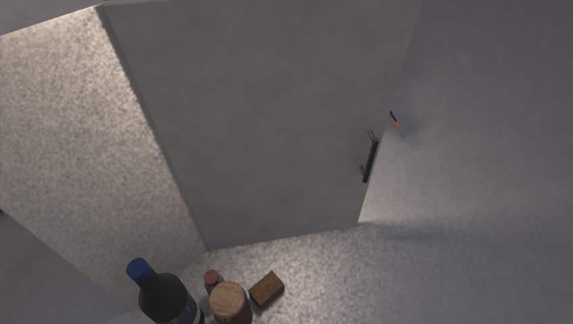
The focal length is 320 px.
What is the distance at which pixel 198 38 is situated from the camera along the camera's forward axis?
0.403m

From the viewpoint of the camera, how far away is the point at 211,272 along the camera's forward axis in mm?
666

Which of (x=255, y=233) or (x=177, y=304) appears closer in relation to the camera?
(x=177, y=304)

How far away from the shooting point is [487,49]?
4.618 ft

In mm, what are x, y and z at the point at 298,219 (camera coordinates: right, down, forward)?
(28, 137, 776)

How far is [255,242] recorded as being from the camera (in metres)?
0.828

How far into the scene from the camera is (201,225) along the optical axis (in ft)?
2.381

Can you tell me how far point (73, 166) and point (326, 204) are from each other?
1.634 ft

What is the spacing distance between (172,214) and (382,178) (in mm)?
602

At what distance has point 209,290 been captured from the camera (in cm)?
67.1

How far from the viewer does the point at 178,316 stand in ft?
1.913

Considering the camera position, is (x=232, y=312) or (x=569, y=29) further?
(x=569, y=29)

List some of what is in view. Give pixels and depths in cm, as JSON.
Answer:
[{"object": "jar", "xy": [230, 304], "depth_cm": 60.3}, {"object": "block", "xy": [266, 290], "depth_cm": 71.2}, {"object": "bottle", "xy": [163, 295], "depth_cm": 53.6}]

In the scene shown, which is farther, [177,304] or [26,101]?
[177,304]

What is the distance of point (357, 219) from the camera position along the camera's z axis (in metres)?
0.828

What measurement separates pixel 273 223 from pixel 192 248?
0.199 meters

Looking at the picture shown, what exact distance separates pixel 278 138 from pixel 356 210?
338 mm

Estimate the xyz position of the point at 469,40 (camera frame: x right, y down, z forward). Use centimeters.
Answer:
(82.4, -55.0, 146.1)
